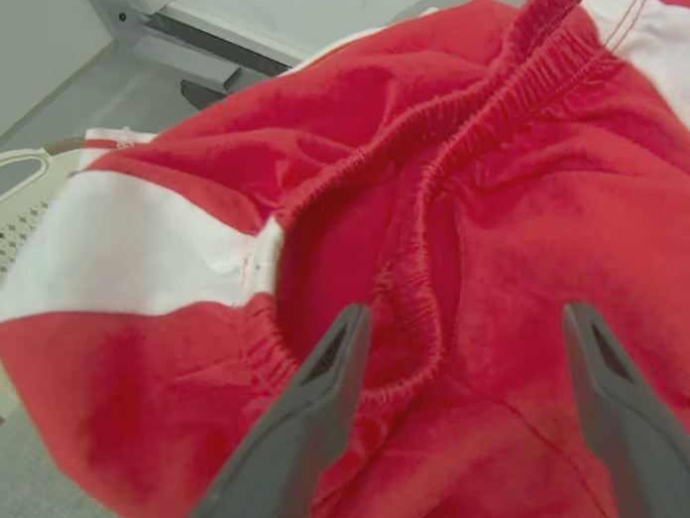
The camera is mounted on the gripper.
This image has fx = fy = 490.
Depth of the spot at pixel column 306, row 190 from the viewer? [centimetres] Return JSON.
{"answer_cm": 16.4}
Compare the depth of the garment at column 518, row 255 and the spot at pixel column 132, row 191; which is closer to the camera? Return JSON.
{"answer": "garment at column 518, row 255"}
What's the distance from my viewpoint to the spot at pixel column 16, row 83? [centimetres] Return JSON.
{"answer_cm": 74.1}
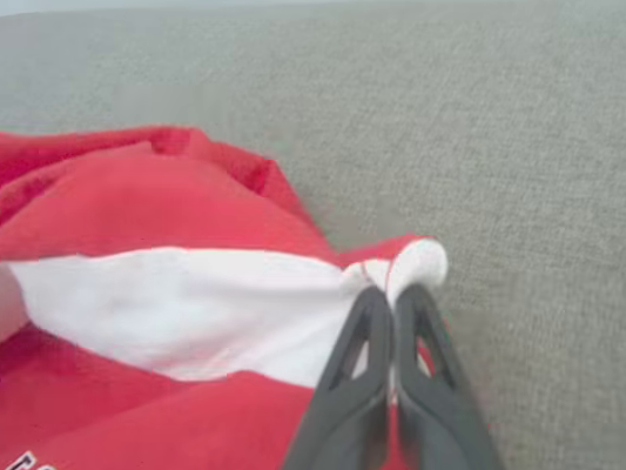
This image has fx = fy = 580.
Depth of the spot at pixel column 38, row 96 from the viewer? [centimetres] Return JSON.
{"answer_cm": 39.5}
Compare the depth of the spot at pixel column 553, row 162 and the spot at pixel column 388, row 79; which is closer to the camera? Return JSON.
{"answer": "spot at pixel column 553, row 162"}
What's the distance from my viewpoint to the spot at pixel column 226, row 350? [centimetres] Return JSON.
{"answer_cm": 17.0}
